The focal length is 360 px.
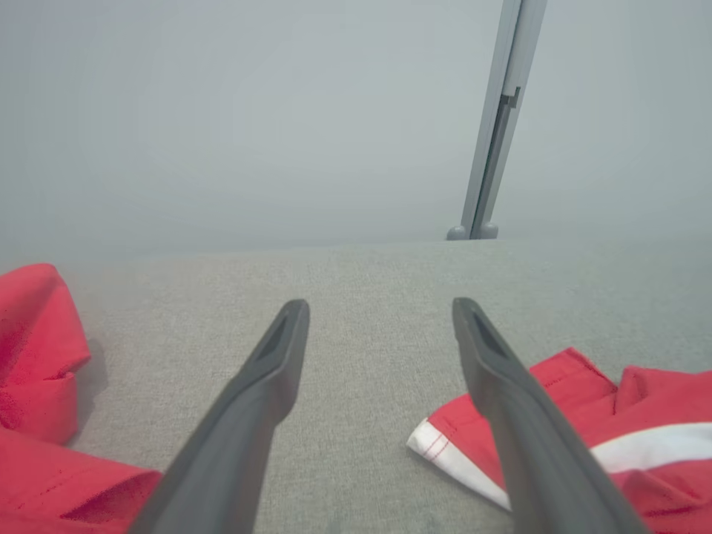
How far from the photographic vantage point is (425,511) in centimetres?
18.0

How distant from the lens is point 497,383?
0.074 meters

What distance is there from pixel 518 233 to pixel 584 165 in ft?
0.614

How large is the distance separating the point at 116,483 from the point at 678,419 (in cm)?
27.1

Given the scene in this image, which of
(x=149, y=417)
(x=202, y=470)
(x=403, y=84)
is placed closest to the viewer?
(x=202, y=470)

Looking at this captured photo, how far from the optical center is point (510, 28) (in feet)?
1.877

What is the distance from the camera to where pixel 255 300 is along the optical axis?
0.330 metres

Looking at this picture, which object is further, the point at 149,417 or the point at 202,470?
the point at 149,417

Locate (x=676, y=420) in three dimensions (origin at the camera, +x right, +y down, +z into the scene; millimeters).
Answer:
(164, 78, 165)

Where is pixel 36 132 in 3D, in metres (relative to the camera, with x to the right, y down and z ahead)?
(-0.464, -0.196, 0.555)

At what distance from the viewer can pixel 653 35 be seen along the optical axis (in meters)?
0.593

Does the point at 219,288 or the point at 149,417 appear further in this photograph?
the point at 219,288

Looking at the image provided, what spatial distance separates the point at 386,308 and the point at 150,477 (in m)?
0.200

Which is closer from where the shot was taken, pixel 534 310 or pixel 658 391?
pixel 658 391

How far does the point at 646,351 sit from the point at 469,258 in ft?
0.614

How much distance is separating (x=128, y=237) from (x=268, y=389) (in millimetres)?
698

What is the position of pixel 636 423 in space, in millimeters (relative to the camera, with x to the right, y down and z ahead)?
(141, 79, 166)

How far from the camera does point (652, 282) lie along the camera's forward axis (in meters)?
0.360

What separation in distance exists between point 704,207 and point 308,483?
3.596ft

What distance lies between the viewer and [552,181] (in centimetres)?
72.7

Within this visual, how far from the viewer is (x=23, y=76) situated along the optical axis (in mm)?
516

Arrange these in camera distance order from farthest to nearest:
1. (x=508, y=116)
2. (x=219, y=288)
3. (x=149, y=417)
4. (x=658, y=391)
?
1. (x=508, y=116)
2. (x=219, y=288)
3. (x=149, y=417)
4. (x=658, y=391)

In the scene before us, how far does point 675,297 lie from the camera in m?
0.333
